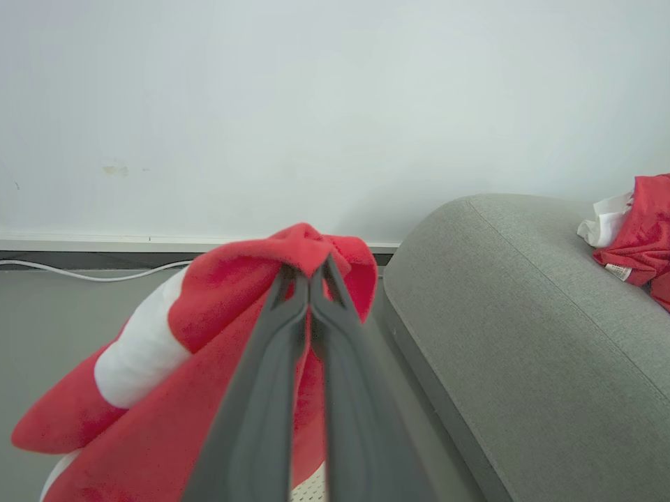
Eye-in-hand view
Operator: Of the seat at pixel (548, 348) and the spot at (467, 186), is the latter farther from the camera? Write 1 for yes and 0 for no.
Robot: 1
